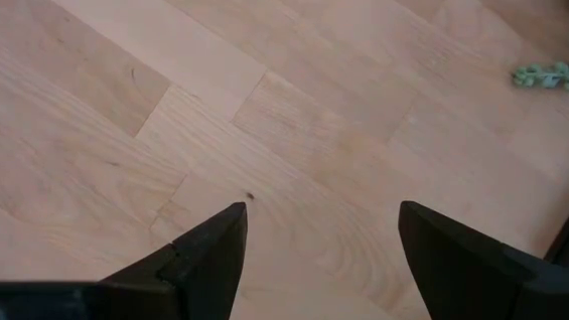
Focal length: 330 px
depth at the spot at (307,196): 22.9 cm
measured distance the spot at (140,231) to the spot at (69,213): 5.2 cm
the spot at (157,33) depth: 23.7 cm
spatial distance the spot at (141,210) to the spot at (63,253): 6.1 cm
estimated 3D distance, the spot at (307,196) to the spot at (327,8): 13.7 cm
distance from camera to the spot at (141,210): 23.0 cm
